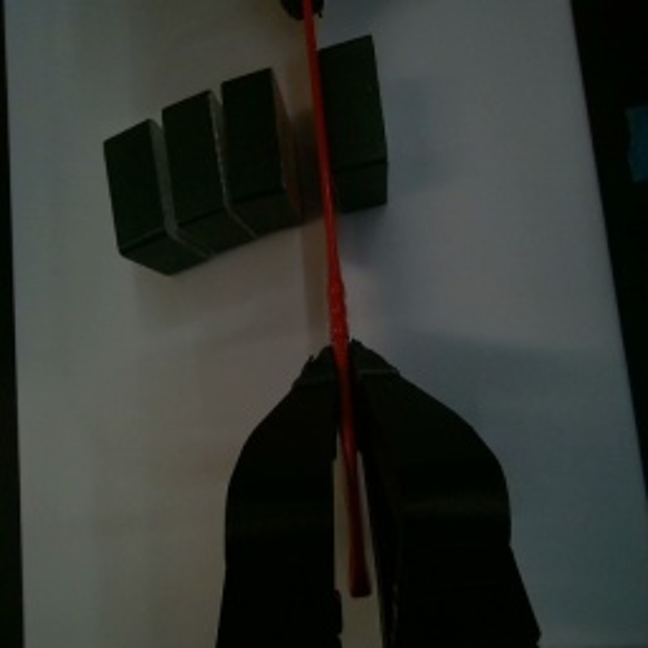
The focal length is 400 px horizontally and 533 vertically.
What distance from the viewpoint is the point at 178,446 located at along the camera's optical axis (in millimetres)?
175

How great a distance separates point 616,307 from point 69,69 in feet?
0.84

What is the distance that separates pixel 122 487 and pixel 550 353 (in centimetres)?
18.6

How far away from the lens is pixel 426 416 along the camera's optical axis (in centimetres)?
9.1

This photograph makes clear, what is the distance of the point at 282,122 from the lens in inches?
5.98

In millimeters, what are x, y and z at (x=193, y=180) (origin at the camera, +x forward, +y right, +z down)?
(145, -49, -39)

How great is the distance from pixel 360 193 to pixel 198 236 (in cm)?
6.5

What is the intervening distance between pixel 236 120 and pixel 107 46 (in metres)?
0.09

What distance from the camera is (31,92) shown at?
0.19 m

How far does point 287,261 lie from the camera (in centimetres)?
17.3

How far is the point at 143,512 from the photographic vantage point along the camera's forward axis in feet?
0.58

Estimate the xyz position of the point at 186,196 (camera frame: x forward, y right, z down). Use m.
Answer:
(0.145, -0.052, -0.035)

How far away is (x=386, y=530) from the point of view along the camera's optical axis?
0.11 m

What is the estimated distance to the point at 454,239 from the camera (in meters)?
0.16

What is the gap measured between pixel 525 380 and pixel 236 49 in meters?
0.17

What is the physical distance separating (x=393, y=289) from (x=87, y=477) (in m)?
0.15

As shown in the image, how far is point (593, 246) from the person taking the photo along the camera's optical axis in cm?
15.3

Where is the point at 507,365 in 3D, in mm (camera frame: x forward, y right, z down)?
(154, 71, 12)
